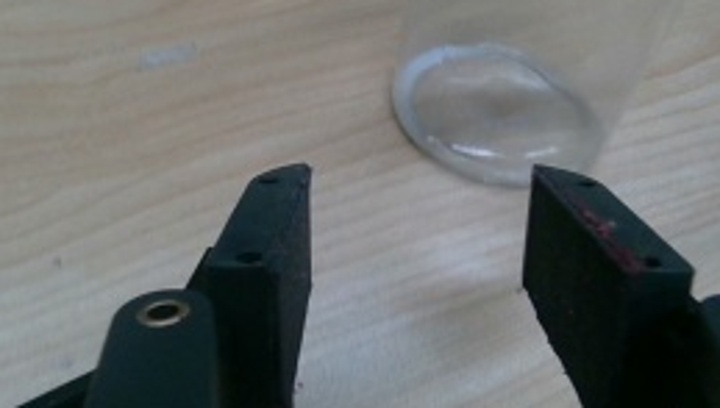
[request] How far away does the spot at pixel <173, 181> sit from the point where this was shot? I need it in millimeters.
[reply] Roughly 186 millimeters
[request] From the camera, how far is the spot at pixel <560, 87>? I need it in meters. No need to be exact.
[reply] Roughly 0.17 meters
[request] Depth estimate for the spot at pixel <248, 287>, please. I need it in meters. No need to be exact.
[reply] Roughly 0.07 meters
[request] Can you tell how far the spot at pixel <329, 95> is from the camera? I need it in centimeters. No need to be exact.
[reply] Roughly 22 centimeters
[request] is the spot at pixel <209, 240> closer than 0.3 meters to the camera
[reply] Yes
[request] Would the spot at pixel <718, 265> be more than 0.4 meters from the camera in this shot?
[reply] No
